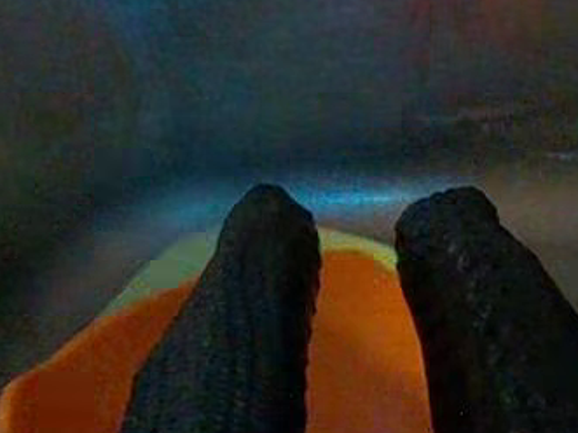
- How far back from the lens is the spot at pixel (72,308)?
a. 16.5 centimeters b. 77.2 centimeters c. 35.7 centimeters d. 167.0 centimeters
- c
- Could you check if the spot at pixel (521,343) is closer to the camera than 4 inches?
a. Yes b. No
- a
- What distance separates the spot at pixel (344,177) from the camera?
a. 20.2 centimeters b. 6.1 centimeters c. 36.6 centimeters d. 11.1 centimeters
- c
